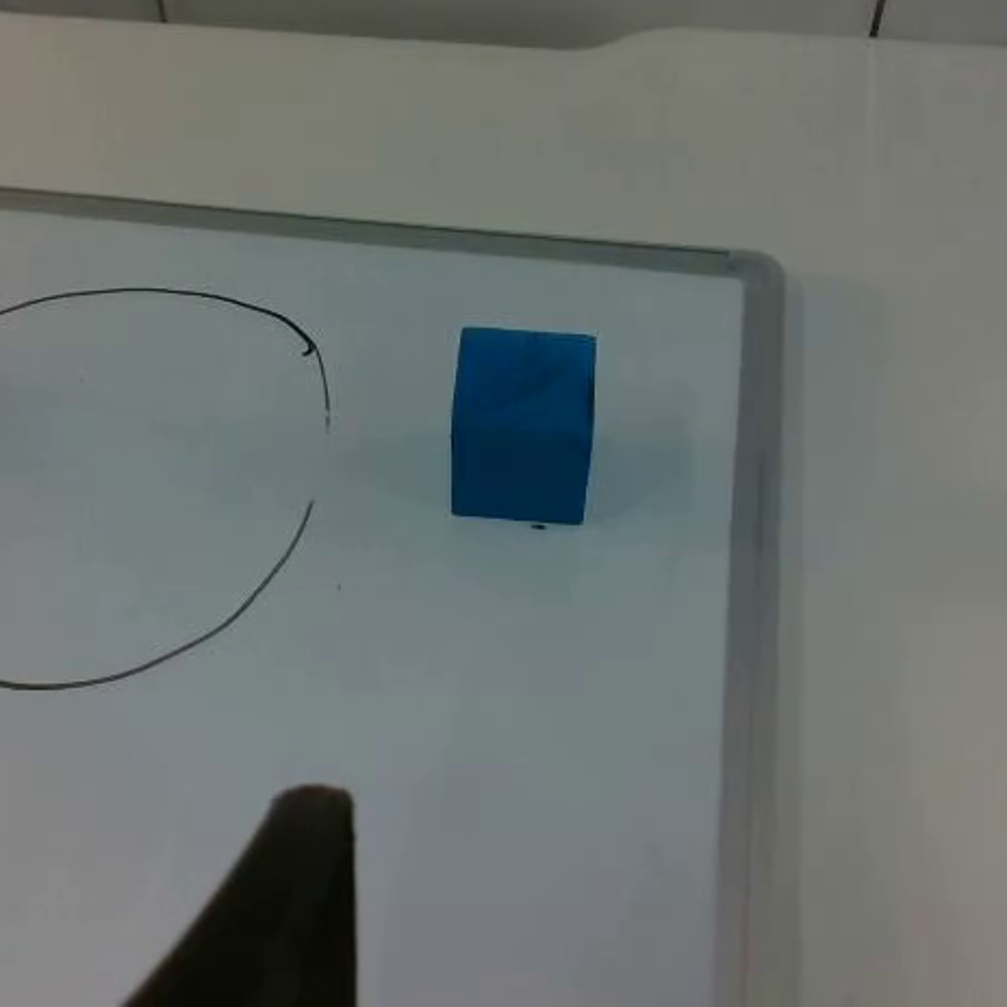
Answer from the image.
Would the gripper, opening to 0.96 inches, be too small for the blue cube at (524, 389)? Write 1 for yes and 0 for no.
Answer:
1
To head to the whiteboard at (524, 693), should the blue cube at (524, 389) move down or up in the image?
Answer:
down
